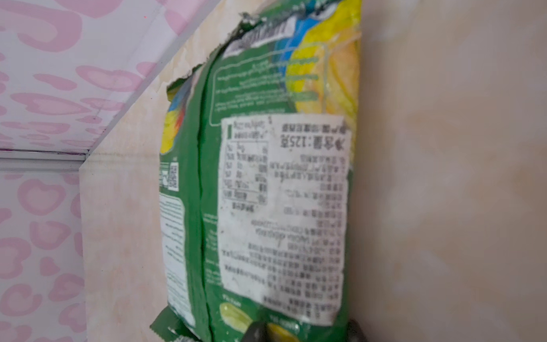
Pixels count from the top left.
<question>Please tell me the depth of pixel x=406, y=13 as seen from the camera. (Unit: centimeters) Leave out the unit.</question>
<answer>7.8</answer>
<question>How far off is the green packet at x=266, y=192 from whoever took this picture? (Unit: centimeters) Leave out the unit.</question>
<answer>8.1</answer>
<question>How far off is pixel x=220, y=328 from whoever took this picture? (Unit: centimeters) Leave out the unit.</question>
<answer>9.8</answer>
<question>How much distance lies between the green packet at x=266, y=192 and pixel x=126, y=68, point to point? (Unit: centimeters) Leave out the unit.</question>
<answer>29.0</answer>
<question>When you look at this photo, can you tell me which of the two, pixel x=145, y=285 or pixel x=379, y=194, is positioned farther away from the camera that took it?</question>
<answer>pixel x=145, y=285</answer>
